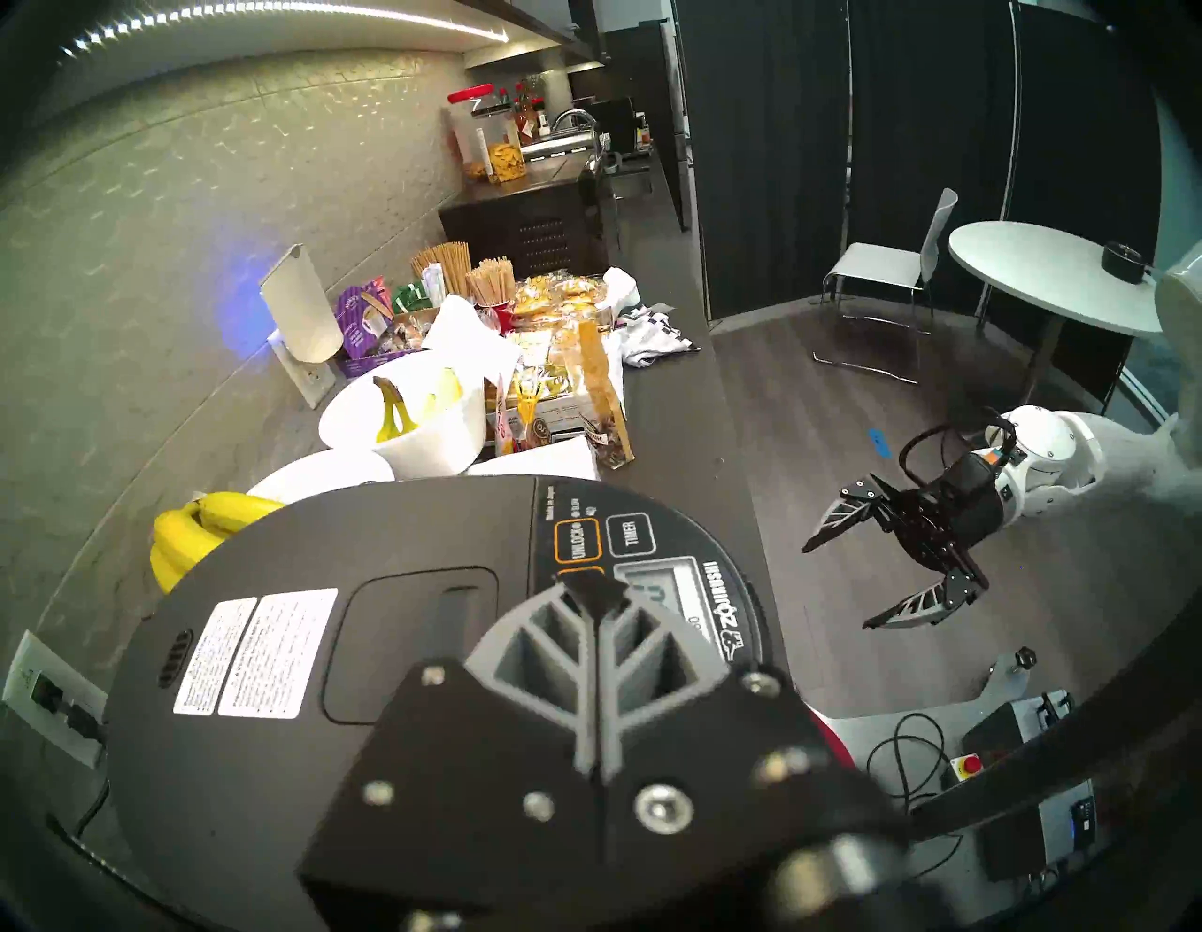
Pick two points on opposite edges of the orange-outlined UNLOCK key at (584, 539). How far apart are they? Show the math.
Real size ≈ 1.8 cm
Endpoints: (555, 542), (600, 538)
Size in the image = sqrt((600 - 555)^2 + (542 - 538)^2) = 45 px
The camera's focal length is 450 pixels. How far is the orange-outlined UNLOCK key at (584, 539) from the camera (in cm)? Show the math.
Depth = focal length * real size / size in the image = 450 * 1.8 / 45 = 18.0 cm
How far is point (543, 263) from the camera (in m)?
1.025
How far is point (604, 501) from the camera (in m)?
0.196
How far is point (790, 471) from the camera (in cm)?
186.1
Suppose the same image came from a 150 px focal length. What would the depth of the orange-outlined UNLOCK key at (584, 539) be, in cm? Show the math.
Depth = focal length * real size / size in the image = 150 * 1.8 / 45 = 6.0 cm
